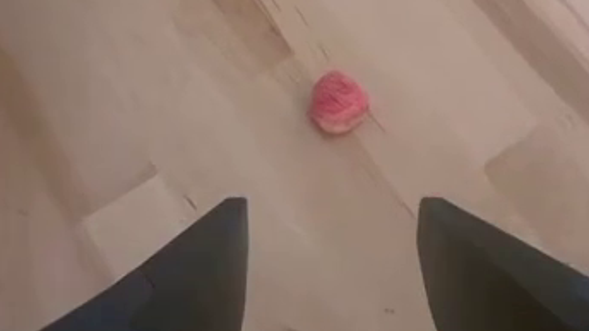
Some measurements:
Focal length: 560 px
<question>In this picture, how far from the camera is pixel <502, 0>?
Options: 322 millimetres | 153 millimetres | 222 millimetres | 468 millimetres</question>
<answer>322 millimetres</answer>
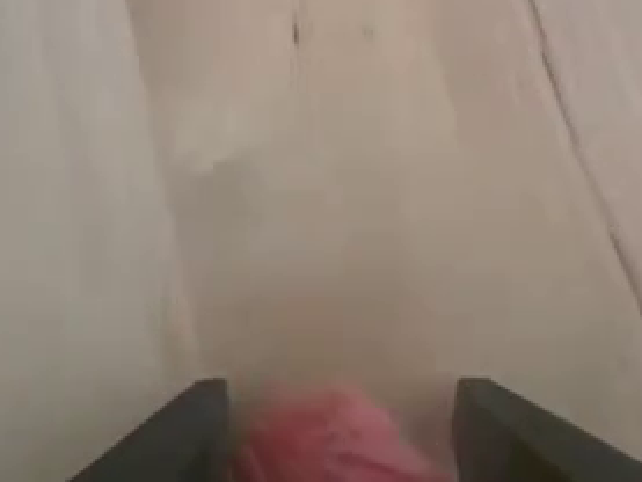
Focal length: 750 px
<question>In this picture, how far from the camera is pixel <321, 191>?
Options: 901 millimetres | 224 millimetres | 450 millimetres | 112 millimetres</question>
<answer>112 millimetres</answer>
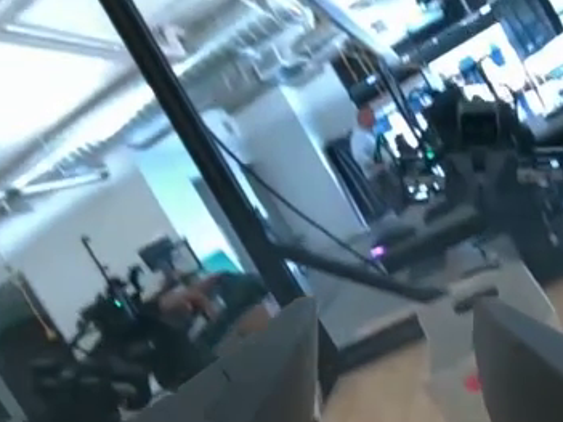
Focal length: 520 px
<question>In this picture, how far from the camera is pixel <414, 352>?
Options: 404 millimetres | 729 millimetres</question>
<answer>729 millimetres</answer>
